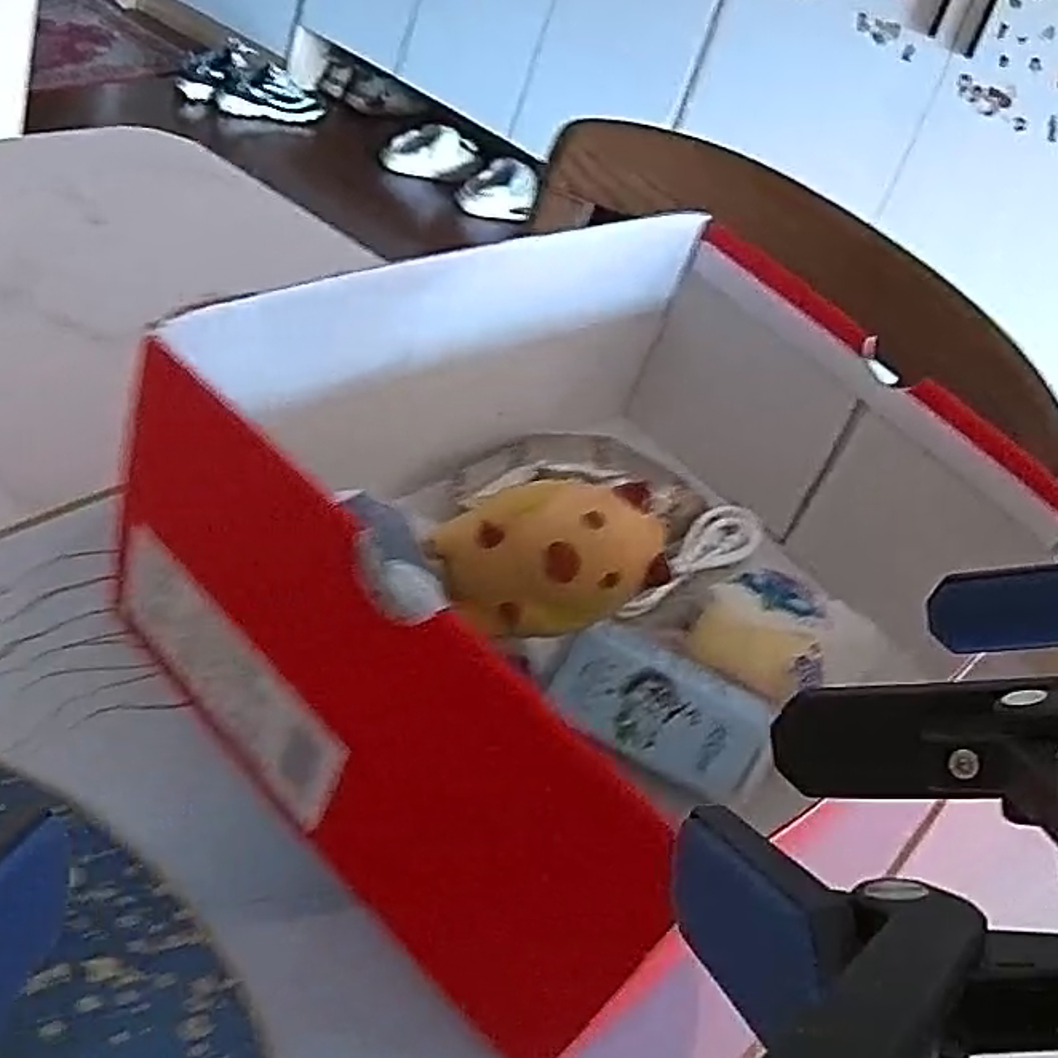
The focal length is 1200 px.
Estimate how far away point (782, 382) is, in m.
0.484
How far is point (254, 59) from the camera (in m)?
2.612
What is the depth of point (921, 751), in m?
0.175
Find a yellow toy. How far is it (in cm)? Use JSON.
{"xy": [548, 552], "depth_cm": 35.1}
